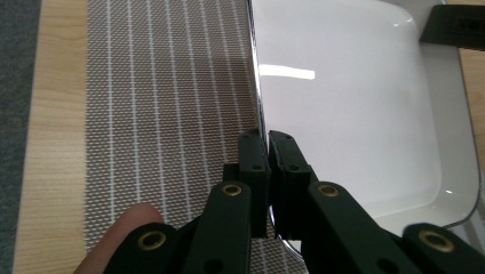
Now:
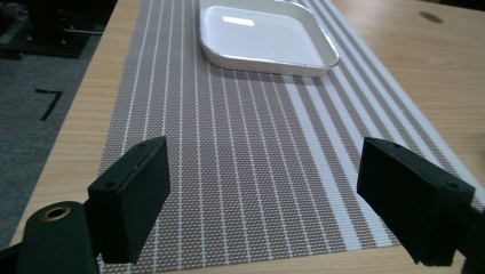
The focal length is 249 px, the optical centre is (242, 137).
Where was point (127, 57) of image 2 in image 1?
[88, 210]
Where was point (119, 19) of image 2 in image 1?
[53, 92]
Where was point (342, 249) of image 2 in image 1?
out of view
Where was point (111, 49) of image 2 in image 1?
[52, 192]
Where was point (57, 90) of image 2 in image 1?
out of view
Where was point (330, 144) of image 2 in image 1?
out of view
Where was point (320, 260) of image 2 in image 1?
out of view
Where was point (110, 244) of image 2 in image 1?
on the gripper
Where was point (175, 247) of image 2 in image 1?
out of view
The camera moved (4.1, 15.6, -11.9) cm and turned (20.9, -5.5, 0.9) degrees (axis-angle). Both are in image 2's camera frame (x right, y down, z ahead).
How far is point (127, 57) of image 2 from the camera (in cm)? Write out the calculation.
Same point in image 1: (88, 210)
Lens distortion: small
Corrected for the turn = (88, 210) rotated by (-20.9, 5.5, -0.9) degrees = (95, 321)
Parallax in y = 321 - 57 = 264 px
Pixels from centre = 321 - 137 = 184 px
Depth = (focal length * move down - pixels from centre * move ahead) / parallax = (249 * 15.6 - 184 * (-11.9)) / 264 = (3884.4 - (-2189.6)) / 264 = 6074 / 264 = 23.0 cm
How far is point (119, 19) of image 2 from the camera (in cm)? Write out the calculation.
Same point in image 1: (53, 92)
Lens distortion: small
Corrected for the turn = (53, 92) rotated by (-20.9, 5.5, -0.9) degrees = (88, 187)
Parallax in y = 187 - 19 = 168 px
Pixels from centre = 187 - 137 = 50 px
Depth = (focal length * move down - pixels from centre * move ahead) / parallax = (249 * 15.6 - 50 * (-11.9)) / 168 = (3884.4 - (-595)) / 168 = 4479.4 / 168 = 26.7 cm
